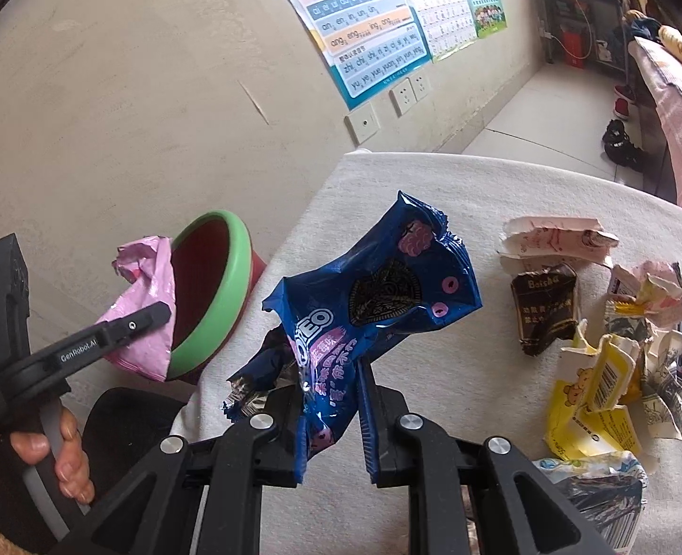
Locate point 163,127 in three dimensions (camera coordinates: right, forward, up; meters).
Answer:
(-0.306, 0.389, 0.267)

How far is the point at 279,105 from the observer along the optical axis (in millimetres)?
513

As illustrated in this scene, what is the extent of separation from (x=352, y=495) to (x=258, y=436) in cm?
14.7

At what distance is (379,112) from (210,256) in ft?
1.840

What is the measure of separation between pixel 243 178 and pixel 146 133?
0.730 feet

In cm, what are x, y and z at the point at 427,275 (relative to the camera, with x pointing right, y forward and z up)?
(3.3, 10.8, 0.1)

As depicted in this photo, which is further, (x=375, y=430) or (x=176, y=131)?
(x=176, y=131)

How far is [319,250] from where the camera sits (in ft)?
0.995

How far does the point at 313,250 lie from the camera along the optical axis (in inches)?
12.08

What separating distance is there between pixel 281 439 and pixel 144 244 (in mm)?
242

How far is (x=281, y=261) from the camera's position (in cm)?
31.8

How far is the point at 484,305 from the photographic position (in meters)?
0.204

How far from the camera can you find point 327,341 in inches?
4.37

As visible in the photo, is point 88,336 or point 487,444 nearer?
point 487,444

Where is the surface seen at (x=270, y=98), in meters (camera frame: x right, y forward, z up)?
(-0.138, 0.493, 0.360)

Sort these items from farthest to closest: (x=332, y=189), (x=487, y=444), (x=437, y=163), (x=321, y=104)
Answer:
(x=321, y=104), (x=332, y=189), (x=437, y=163), (x=487, y=444)

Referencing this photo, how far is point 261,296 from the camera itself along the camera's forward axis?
296mm

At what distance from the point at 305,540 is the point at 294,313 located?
181 mm

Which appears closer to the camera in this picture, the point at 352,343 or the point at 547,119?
the point at 352,343

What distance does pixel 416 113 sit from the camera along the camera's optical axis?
0.763 metres

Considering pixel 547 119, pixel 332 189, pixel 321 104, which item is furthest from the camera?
pixel 547 119

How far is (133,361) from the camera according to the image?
177mm

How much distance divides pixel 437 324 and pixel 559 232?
14.5cm
